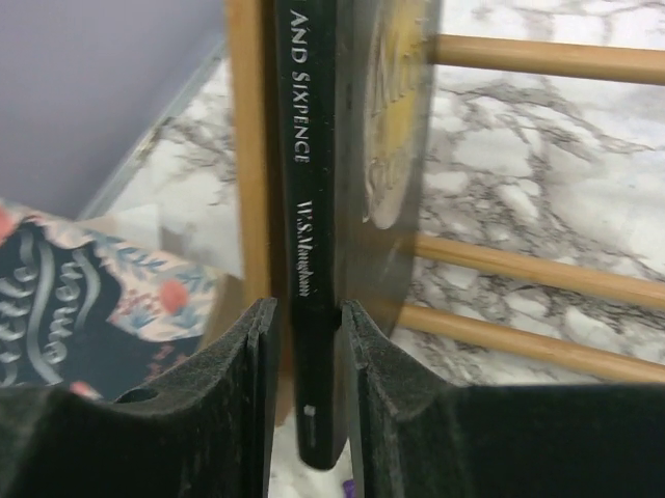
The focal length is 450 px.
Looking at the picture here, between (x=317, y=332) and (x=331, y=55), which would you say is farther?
(x=317, y=332)

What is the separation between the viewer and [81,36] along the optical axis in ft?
1.23

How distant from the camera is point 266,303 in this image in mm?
136

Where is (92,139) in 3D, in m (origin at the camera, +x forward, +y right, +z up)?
(0.432, -0.233, 0.106)

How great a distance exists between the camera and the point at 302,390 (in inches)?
6.06

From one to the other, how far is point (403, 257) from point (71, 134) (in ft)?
1.13

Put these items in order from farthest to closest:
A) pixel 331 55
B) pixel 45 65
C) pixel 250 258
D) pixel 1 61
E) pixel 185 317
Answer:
pixel 45 65, pixel 1 61, pixel 185 317, pixel 250 258, pixel 331 55

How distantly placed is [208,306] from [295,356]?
84mm

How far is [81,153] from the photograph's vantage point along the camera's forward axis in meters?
0.43

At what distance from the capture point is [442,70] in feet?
1.23

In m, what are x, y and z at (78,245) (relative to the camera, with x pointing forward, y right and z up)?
(0.242, -0.139, 0.002)

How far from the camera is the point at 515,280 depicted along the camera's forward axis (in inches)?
12.28

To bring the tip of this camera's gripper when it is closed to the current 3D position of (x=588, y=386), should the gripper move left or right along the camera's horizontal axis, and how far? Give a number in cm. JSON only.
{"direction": "right", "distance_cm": 2.7}

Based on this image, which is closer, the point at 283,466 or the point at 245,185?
the point at 245,185

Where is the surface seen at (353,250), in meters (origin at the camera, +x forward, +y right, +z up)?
(0.151, 0.007, -0.001)

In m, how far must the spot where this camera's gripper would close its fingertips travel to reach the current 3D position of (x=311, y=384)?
0.03

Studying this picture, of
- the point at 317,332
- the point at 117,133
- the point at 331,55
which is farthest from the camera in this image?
the point at 117,133

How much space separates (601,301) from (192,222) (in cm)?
31.3

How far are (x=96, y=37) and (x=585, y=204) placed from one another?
1.372 ft

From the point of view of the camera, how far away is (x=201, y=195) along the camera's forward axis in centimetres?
39.0

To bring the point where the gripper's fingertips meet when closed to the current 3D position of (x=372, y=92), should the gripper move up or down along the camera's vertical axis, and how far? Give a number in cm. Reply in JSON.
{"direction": "up", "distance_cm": 7.0}

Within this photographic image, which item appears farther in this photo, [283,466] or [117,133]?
[117,133]

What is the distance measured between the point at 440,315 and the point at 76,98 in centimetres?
36.6

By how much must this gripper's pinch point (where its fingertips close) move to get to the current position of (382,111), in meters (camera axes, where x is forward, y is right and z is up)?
(0.009, 0.025, 0.068)

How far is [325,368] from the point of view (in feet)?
0.49

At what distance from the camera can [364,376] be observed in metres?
0.08

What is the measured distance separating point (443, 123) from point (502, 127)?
0.147 feet
